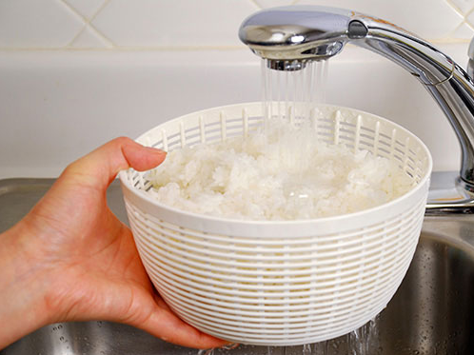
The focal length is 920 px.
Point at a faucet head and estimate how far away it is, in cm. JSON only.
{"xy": [295, 34], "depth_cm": 62.3}
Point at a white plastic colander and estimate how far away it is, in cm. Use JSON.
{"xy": [279, 253], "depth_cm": 59.7}
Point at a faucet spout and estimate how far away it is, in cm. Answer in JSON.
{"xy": [422, 63], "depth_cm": 75.3}
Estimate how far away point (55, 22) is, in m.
0.958
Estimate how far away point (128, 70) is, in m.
0.953
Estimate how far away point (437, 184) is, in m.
0.887
